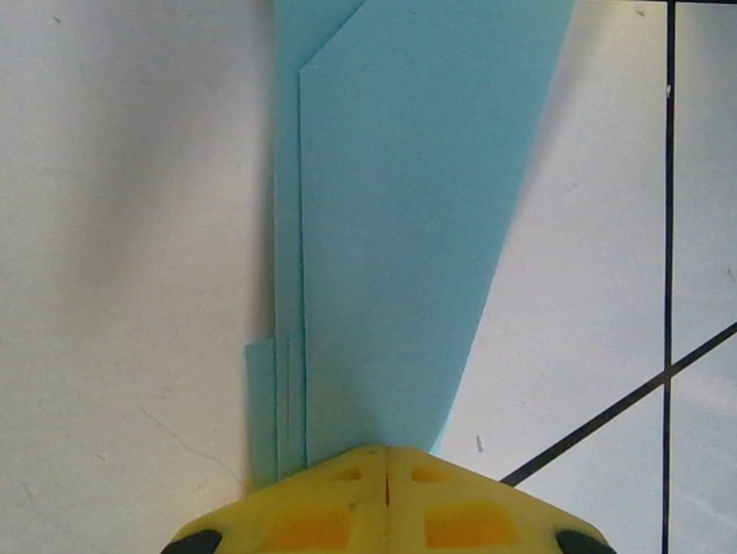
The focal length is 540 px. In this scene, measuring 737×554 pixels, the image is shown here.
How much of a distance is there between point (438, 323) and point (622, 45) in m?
0.078

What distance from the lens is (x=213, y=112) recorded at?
0.231ft

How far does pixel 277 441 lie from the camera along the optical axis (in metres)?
0.082

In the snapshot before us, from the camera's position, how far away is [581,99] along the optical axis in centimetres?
11.2

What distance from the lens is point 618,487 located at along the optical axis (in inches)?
5.74

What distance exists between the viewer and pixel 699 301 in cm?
15.7

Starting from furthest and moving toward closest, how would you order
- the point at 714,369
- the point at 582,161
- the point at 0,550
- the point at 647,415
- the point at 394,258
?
1. the point at 714,369
2. the point at 647,415
3. the point at 582,161
4. the point at 394,258
5. the point at 0,550

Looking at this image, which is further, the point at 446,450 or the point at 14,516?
the point at 446,450

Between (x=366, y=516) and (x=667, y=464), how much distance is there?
5.25 inches

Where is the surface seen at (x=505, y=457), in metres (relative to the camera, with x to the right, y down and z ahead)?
(0.030, 0.039, 0.115)

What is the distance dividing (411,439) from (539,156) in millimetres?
61

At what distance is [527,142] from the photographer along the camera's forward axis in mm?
104

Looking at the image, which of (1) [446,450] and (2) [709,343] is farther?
(2) [709,343]

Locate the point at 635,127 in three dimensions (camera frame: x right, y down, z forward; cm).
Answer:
(6.3, -3.5, 12.5)

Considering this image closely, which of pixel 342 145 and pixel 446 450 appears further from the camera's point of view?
pixel 446 450

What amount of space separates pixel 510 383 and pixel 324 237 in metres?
0.057

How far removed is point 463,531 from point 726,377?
0.150m

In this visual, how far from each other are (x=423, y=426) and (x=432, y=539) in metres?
0.030

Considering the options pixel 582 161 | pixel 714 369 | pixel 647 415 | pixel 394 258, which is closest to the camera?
pixel 394 258

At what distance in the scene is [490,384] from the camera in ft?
0.358

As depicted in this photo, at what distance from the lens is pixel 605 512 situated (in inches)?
5.65

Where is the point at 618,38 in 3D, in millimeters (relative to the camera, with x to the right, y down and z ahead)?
(55, -53, 117)

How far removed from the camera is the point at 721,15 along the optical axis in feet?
0.462
